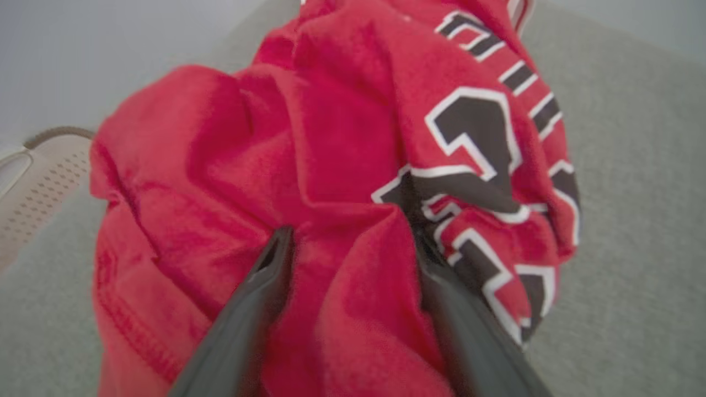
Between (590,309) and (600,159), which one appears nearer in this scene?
(590,309)

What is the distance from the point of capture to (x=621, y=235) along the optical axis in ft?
0.390

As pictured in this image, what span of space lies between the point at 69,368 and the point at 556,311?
8.44 inches

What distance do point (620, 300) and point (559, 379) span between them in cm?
4.3

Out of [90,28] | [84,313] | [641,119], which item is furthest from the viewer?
[90,28]

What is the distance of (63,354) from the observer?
0.385ft

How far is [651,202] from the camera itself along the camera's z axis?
0.413 feet

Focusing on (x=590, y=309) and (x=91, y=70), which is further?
(x=91, y=70)

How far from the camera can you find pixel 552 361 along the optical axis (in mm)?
100

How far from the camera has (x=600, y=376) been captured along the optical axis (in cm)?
9.6

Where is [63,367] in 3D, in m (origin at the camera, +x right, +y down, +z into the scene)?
(-0.132, 0.081, 0.114)

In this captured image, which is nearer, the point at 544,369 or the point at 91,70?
the point at 544,369

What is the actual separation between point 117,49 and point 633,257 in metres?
0.619

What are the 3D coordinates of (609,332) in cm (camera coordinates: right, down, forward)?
(10.3, 5.7, 10.2)

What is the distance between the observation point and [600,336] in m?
0.102

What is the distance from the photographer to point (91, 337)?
11.8 cm

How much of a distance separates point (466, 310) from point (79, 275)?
184 mm

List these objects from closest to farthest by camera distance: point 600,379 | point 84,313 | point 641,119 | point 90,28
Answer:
point 600,379, point 84,313, point 641,119, point 90,28

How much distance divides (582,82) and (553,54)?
0.099ft

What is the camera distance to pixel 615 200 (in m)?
0.127

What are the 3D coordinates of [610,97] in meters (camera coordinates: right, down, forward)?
(0.162, -0.058, 0.162)

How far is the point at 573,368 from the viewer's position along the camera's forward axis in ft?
0.321
